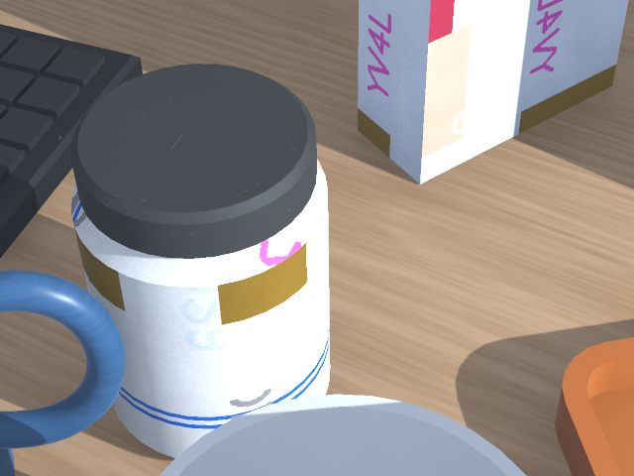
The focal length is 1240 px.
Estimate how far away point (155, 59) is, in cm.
48.6
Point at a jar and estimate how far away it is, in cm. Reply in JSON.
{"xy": [205, 246], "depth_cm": 28.8}
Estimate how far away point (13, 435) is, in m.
0.33
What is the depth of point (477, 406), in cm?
36.4
